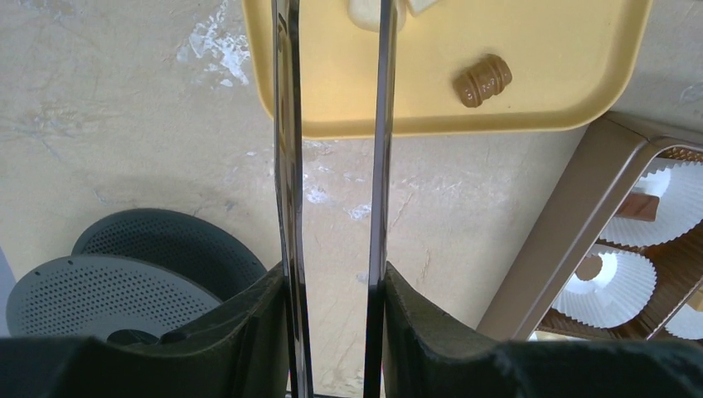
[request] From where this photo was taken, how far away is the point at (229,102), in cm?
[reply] Somewhere near 25.4 cm.
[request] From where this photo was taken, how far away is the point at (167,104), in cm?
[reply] Somewhere near 25.7 cm.
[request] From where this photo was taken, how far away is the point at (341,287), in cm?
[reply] Somewhere near 33.1 cm.
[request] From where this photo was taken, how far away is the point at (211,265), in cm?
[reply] Somewhere near 32.1 cm.
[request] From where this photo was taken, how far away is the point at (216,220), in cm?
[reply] Somewhere near 30.2 cm.
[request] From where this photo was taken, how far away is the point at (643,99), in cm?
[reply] Somewhere near 23.9 cm.
